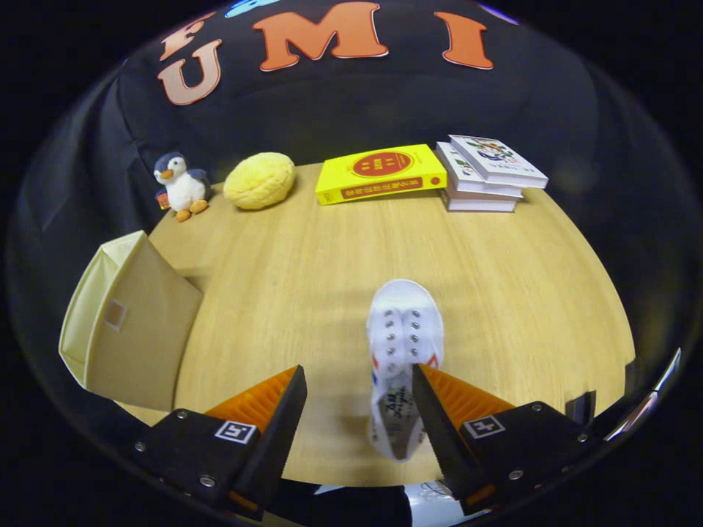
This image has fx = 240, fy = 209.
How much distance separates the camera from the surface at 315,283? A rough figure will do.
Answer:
35 cm
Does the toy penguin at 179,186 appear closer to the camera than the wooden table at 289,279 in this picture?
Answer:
nope
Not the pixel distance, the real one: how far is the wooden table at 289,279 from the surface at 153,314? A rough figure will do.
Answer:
22 cm
